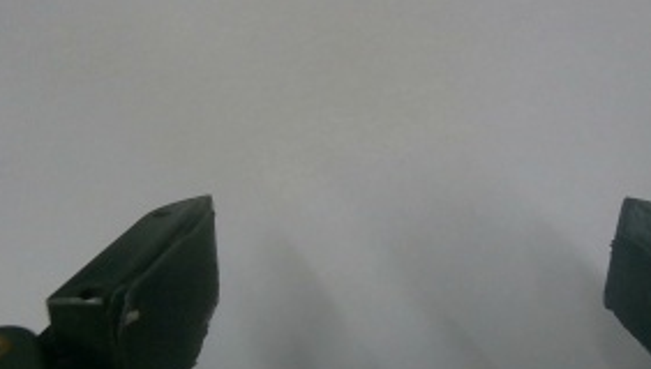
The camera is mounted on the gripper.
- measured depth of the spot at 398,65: 0.206 metres
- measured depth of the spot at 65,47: 0.242 metres
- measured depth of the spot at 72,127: 0.206 metres
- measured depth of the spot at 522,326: 0.132 metres
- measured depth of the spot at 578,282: 0.137 metres
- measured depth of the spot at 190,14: 0.247 metres
